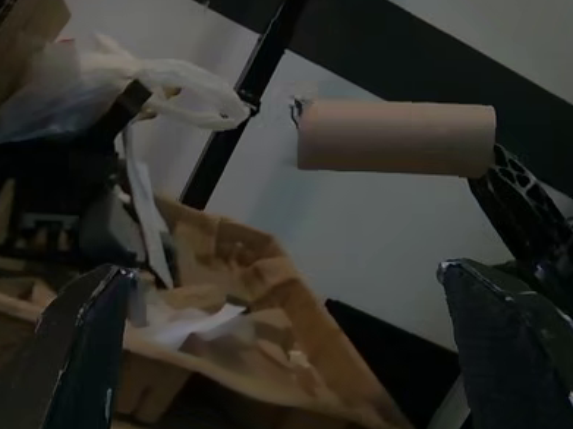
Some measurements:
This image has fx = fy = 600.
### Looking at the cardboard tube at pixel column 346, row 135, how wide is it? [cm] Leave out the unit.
3.9

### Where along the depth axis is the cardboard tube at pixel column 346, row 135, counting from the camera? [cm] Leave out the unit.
33.6

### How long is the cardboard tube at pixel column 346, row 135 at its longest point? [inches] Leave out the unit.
4.1

